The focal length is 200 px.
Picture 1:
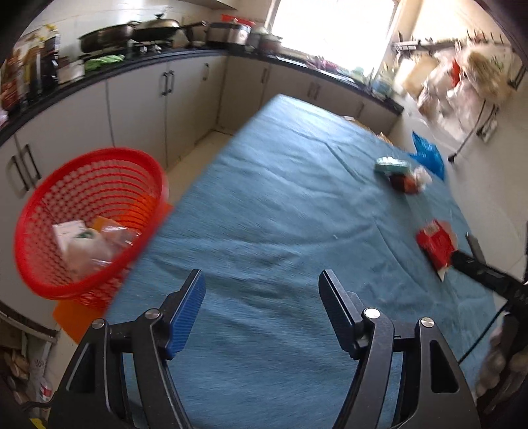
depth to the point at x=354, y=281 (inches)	6.9
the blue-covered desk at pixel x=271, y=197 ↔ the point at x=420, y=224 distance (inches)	11.1
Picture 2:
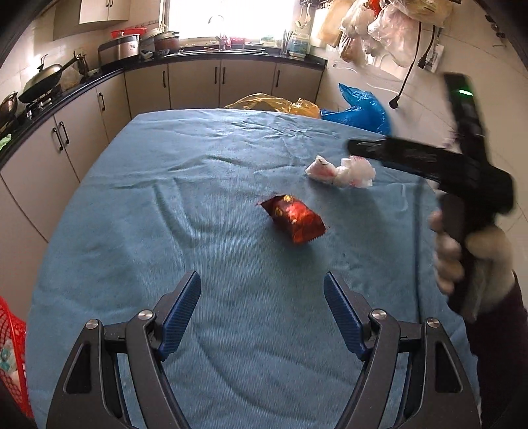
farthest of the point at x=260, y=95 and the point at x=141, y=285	point at x=260, y=95
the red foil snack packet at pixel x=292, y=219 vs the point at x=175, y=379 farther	red foil snack packet at pixel x=292, y=219
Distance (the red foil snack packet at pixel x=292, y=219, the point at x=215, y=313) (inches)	4.3
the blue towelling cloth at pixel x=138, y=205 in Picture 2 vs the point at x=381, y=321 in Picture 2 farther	blue towelling cloth at pixel x=138, y=205 in Picture 2
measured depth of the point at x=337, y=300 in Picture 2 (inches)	3.6
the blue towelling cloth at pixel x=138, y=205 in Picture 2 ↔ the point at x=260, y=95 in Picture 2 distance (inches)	31.7
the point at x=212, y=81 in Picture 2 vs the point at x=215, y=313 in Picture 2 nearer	point at x=215, y=313 in Picture 2
